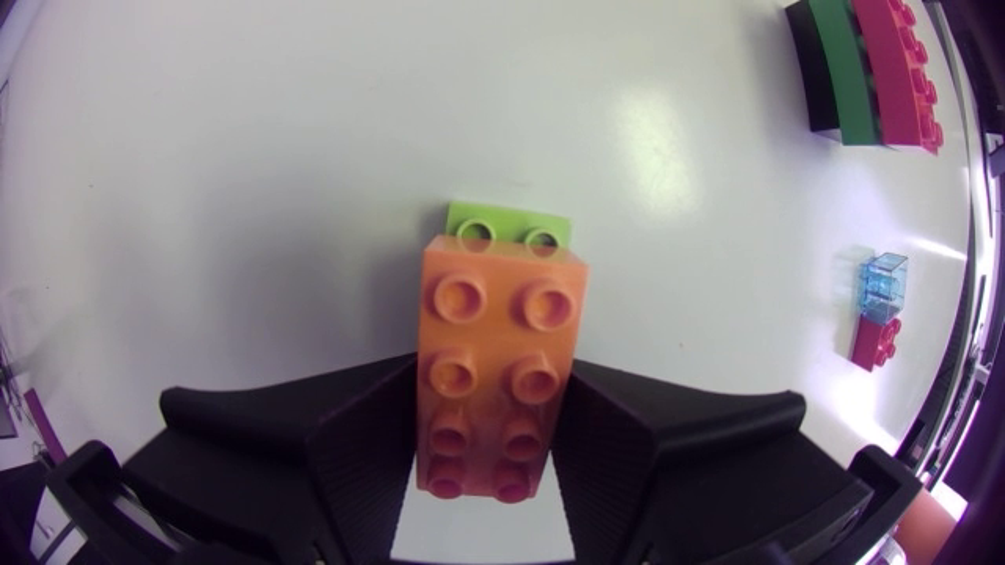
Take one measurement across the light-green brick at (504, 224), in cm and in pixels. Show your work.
Actual size ≈ 3.2 cm
Edges: (446, 218), (571, 231)
Size in the image = √((571 − 446)² + (231 − 218)²) = 126 px
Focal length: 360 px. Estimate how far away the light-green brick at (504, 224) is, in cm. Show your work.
Depth = focal length × actual size ÷ size in the image = 360 × 3.2 ÷ 126 = 9.1 cm
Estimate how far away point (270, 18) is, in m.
0.088
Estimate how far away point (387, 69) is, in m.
0.094
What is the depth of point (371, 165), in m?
0.100
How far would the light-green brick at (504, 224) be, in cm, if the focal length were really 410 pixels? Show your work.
Depth = focal length × actual size ÷ size in the image = 410 × 3.2 ÷ 126 = 10.4 cm
